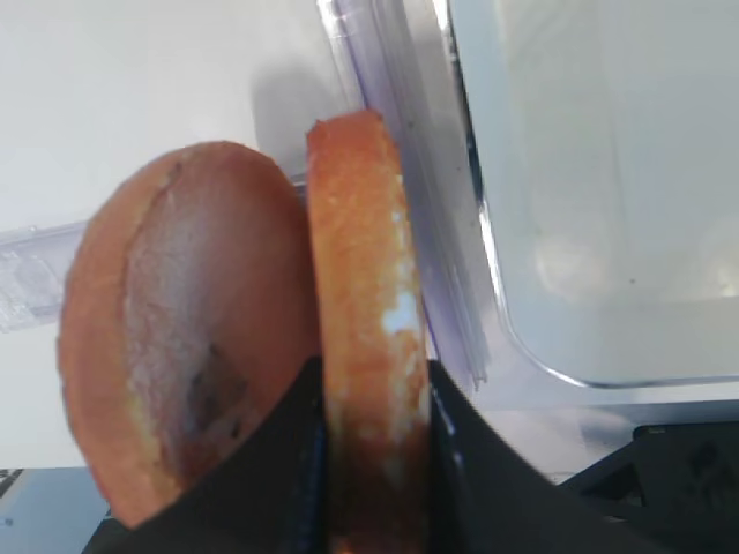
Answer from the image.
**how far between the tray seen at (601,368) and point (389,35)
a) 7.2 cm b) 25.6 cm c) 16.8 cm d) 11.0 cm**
d

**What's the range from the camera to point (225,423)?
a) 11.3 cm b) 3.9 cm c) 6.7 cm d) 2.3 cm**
a

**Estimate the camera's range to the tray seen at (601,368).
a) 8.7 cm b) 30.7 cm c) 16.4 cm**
c

